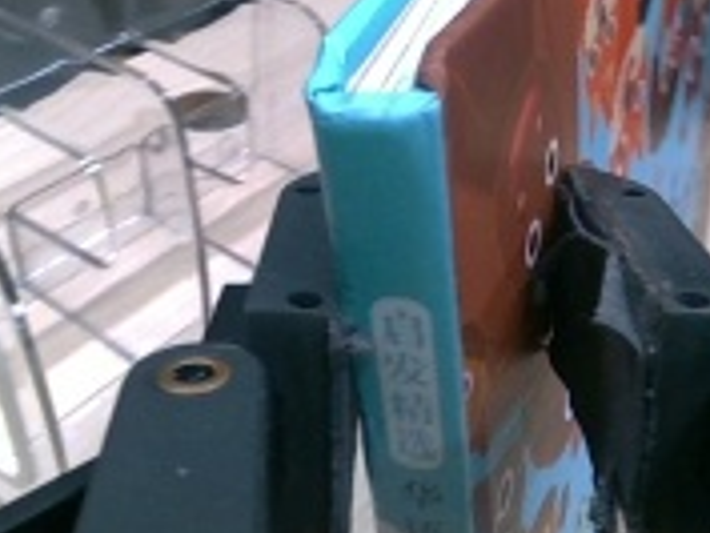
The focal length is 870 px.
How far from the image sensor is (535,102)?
3.50 inches

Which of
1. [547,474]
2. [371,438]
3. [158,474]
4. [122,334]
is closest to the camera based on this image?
[158,474]

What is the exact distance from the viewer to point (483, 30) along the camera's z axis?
0.239 feet

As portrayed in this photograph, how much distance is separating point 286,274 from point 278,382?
11 mm

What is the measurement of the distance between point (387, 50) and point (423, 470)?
0.040 metres

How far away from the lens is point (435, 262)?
0.238ft

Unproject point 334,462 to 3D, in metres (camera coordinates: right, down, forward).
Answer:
(-0.002, 0.018, 0.080)

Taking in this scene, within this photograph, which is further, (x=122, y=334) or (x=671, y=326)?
(x=122, y=334)

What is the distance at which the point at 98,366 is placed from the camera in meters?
0.373

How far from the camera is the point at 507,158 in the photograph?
0.273 feet

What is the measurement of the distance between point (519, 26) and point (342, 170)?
2.6 cm

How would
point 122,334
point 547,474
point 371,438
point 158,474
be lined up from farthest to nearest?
point 122,334 > point 547,474 > point 371,438 > point 158,474

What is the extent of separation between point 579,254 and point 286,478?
0.125ft

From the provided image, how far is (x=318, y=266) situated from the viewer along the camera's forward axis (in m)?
0.085

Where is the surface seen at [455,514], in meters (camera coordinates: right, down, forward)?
(0.010, 0.024, 0.088)

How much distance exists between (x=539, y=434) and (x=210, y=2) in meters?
0.353

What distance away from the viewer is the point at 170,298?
1.337 ft

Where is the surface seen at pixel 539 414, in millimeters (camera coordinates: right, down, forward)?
(23, 18, 109)

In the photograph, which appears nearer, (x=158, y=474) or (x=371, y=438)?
(x=158, y=474)

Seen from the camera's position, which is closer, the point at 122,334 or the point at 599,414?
the point at 599,414

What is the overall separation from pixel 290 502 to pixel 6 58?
0.314 metres

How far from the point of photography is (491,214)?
80 millimetres

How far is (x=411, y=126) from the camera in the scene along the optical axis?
2.57 inches
